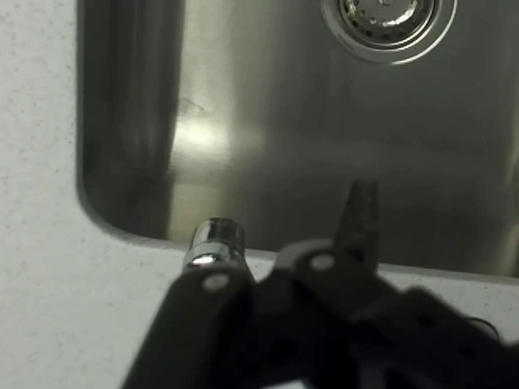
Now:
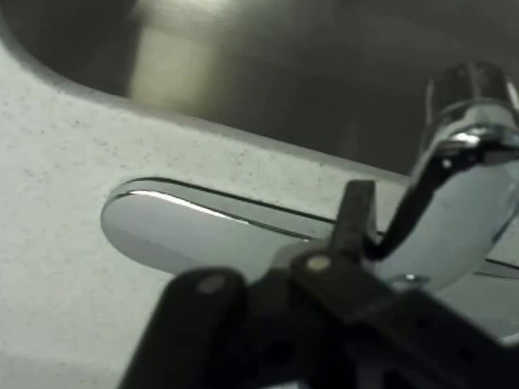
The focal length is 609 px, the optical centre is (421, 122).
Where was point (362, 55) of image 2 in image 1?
[339, 174]
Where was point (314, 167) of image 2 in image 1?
hidden
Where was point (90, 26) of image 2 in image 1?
[138, 192]
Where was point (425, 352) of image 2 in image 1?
on the gripper
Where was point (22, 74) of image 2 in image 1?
[103, 236]
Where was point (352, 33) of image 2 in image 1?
[328, 158]
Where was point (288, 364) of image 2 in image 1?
on the gripper
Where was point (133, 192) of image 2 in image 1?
hidden
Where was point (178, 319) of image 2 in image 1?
on the gripper
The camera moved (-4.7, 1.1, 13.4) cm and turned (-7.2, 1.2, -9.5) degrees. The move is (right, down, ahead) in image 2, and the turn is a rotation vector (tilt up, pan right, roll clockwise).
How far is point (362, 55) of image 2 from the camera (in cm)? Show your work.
In image 1: (339, 174)
Lens distortion: small
With the camera's turn undone = (339, 174) rotated by (7.2, -1.2, 9.5) degrees = (325, 82)
Disparity in x = 325 - 362 = -37 px
Pixels from centre = 325 - 421 = -96 px
Depth = (focal length · move right - pixels from centre · move ahead) / disparity = (609 · (-4.7) - (-96) · 13.4) / (-37) = (-2862.3 - (-1286.4)) / (-37) = -1575.9 / (-37) = 42.6 cm
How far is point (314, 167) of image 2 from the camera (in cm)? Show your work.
In image 1: hidden, so can't triangulate
Depth ≈ 31.3 cm
